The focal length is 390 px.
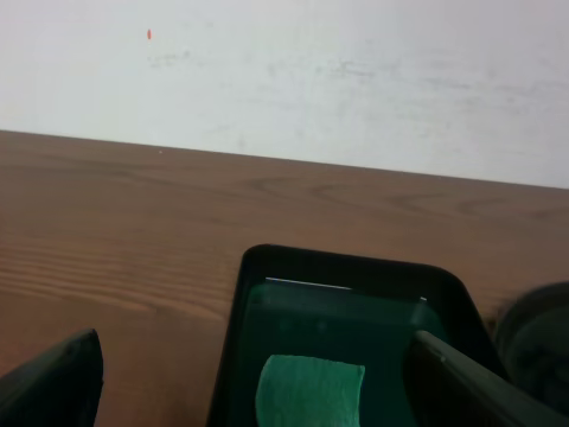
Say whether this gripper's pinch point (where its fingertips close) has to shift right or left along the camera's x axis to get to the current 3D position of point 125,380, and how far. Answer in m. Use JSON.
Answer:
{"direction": "left", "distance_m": 0.102}

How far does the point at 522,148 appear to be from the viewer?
611 mm

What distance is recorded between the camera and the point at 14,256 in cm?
34.6

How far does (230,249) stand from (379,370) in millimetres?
185

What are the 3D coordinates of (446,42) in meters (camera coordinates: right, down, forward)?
(0.216, -0.230, 0.533)

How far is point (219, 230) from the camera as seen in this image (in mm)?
427

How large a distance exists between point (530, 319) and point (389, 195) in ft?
0.79

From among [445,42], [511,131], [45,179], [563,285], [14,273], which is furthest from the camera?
[511,131]

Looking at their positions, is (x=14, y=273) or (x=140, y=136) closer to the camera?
(x=14, y=273)

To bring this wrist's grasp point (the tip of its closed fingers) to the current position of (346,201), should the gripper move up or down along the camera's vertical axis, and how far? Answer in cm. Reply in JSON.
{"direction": "up", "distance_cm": 5.0}

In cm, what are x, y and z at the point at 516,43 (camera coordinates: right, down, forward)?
(30.8, -22.7, 53.5)

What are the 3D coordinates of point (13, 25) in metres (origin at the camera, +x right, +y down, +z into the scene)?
(-0.388, -0.270, 0.517)

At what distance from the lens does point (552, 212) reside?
1.849ft

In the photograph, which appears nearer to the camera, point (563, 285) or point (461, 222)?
point (563, 285)

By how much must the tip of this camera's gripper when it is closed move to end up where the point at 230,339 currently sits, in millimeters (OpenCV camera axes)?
(-30, 55, 175)

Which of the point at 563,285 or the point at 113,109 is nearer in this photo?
the point at 563,285

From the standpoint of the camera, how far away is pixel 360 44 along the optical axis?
0.53m

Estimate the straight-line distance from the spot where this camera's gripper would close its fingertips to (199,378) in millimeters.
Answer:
199

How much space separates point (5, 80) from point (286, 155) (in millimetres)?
450

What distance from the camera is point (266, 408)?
22.7 centimetres

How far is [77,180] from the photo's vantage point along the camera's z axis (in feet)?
1.59

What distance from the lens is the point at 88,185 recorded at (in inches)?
18.76

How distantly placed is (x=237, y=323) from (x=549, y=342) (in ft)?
0.87

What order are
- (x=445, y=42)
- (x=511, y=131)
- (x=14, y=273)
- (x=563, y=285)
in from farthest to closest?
1. (x=511, y=131)
2. (x=445, y=42)
3. (x=563, y=285)
4. (x=14, y=273)

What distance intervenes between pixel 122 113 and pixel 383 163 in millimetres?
417

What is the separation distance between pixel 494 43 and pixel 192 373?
21.80 inches

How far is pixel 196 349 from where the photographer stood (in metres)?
0.29
